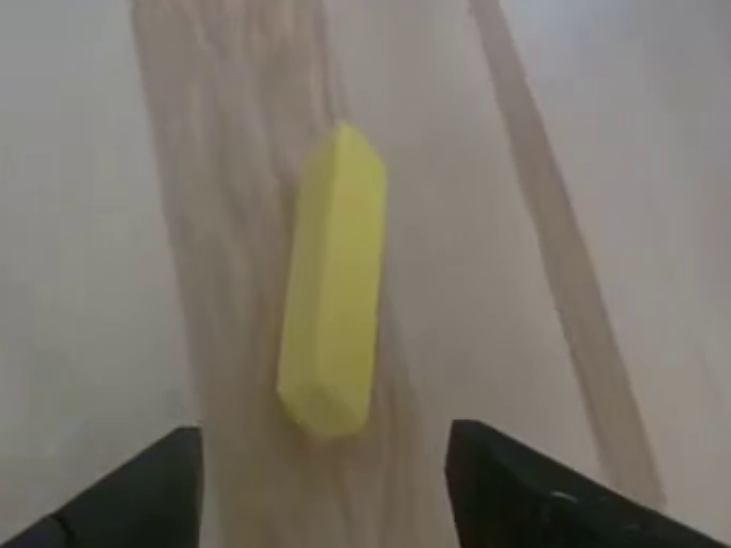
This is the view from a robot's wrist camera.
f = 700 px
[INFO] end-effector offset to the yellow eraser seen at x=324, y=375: left 0.0 cm, then up 0.3 cm, then forward 2.3 cm
